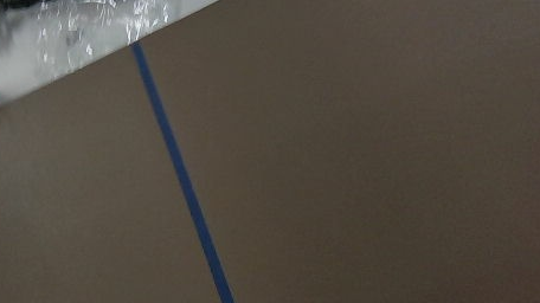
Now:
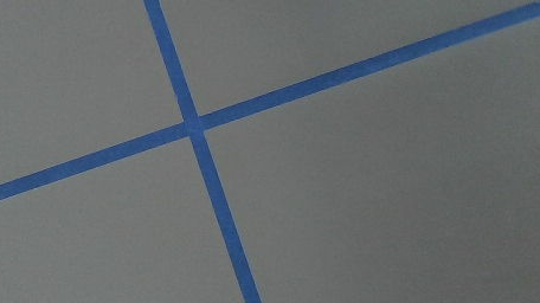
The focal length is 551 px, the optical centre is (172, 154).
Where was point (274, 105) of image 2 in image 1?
out of view
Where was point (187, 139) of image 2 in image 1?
out of view
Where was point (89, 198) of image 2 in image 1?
out of view
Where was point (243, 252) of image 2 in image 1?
out of view
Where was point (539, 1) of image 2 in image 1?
out of view
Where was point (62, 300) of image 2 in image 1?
out of view
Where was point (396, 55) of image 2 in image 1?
out of view
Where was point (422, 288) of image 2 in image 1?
out of view
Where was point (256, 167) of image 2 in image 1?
out of view
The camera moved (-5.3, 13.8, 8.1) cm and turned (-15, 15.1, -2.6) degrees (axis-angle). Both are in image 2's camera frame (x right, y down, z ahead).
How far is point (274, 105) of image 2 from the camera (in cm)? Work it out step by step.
Match in image 1: out of view, so can't triangulate
Depth by eye ≈ 36.4 cm
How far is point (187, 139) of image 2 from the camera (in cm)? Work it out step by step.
Match in image 1: out of view, so can't triangulate
Depth by eye ≈ 36.7 cm
